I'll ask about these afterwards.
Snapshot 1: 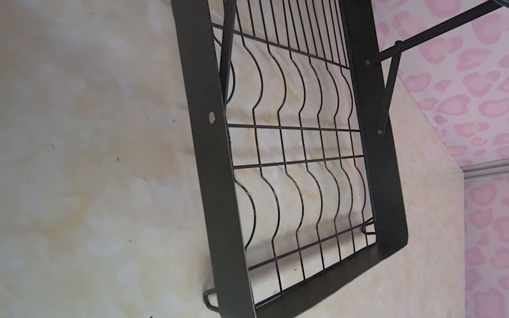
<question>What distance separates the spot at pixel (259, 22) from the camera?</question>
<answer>13.9 in</answer>
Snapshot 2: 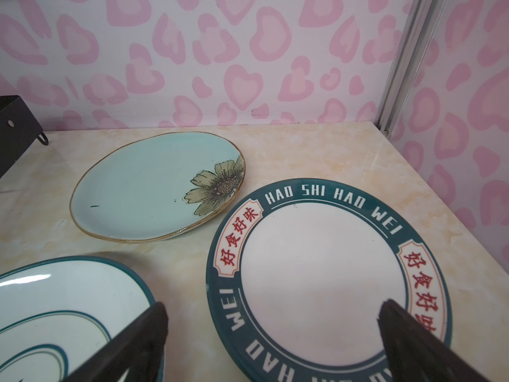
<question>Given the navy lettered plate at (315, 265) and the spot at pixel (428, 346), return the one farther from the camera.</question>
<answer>the navy lettered plate at (315, 265)</answer>
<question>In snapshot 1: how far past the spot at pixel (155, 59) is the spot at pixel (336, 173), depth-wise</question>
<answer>5.0 in</answer>
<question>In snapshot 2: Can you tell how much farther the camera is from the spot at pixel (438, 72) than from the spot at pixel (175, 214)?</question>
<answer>2.4 in</answer>
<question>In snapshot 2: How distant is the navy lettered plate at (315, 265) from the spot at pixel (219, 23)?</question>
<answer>14.6 in</answer>
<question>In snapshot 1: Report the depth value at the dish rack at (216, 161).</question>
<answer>8.8 in</answer>
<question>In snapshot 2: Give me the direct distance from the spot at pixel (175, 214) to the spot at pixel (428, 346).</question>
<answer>9.7 in</answer>
